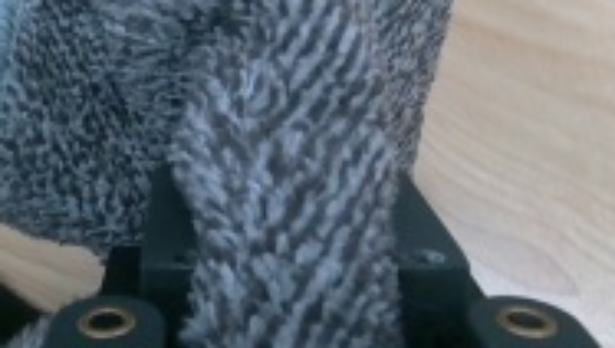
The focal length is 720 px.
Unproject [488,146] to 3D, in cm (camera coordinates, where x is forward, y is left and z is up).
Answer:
(20.3, -4.8, 0.8)

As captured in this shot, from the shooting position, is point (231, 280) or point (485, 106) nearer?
point (231, 280)

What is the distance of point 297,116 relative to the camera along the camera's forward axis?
0.268 feet

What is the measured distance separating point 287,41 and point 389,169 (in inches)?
0.75

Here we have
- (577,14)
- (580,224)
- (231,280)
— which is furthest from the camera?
(577,14)

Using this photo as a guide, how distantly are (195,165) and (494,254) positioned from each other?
12.7cm

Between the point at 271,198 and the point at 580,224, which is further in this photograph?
the point at 580,224

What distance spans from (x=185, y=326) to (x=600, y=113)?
0.16 metres

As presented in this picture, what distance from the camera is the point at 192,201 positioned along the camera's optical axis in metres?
0.08

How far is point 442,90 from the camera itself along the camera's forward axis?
0.21m

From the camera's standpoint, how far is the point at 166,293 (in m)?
0.08

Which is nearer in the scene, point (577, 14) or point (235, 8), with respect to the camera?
point (235, 8)

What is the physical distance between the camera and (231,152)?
80mm

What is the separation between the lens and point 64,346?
0.216ft

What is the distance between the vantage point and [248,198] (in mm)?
78

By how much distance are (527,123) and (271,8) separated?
0.445ft

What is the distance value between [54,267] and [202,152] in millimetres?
130

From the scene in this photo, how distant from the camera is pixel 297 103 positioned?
0.269 feet

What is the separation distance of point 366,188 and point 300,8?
23 mm

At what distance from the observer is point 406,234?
0.09 meters

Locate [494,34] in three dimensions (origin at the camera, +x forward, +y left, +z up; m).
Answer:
(0.215, -0.053, 0.041)

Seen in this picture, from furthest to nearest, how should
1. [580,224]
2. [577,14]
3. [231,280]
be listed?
[577,14] → [580,224] → [231,280]

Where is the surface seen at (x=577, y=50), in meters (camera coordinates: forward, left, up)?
(0.212, -0.075, 0.035)
